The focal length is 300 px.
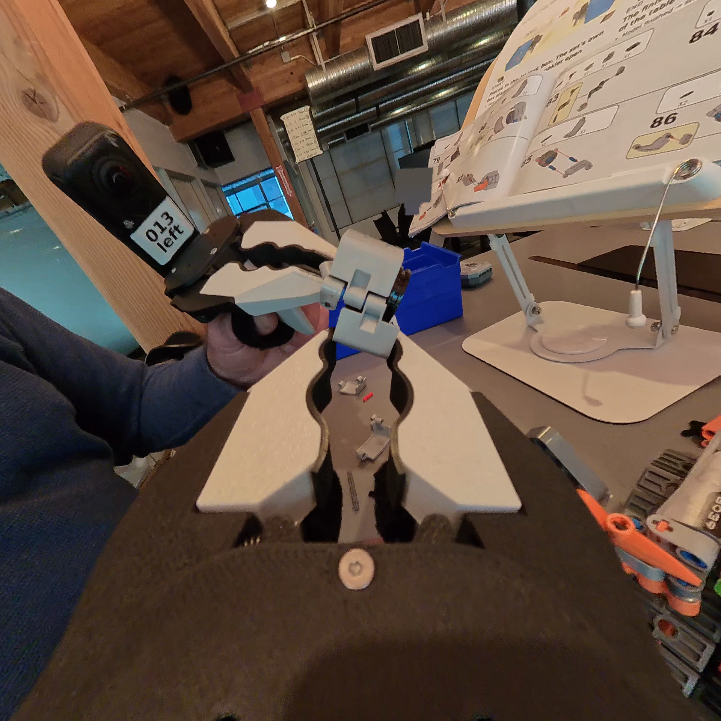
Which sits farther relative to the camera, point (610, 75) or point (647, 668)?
point (610, 75)

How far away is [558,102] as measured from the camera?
269 millimetres

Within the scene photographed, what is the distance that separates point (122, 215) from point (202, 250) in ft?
0.155

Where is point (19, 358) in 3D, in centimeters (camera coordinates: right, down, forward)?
(-30.1, -0.2, 26.8)

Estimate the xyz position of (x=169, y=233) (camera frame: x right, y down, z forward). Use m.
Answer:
(-0.137, -0.092, 0.218)

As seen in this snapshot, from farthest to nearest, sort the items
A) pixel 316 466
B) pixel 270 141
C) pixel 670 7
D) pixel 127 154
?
pixel 270 141 > pixel 670 7 > pixel 127 154 > pixel 316 466

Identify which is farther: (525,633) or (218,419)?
(218,419)

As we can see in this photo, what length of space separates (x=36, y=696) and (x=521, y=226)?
357mm

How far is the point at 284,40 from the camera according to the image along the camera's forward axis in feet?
10.422

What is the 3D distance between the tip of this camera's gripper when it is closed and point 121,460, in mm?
391

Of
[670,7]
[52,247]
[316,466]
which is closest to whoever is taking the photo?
[316,466]

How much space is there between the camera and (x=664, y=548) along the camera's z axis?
0.098 meters

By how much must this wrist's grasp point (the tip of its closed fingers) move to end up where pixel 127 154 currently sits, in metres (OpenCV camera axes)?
(-0.138, -0.107, 0.027)

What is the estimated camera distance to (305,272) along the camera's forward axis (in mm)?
153

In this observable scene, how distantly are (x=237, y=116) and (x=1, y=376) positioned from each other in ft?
17.655

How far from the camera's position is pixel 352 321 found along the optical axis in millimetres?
116

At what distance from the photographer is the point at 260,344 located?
0.220m

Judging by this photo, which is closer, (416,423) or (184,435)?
(416,423)

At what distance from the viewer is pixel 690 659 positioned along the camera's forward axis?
108mm

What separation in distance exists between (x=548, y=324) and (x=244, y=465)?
431 millimetres

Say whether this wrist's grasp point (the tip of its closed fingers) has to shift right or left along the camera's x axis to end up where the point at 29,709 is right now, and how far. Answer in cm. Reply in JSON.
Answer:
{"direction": "left", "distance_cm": 4.3}

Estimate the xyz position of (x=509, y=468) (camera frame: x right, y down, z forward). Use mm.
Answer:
(35, 25, 71)

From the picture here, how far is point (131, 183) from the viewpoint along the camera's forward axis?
0.610ft

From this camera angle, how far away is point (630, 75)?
0.736 feet

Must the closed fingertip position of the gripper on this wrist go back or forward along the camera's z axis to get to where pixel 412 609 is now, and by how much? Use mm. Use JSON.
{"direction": "back", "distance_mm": 107}

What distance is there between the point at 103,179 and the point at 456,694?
0.256 m

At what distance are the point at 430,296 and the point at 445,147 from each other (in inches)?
7.95
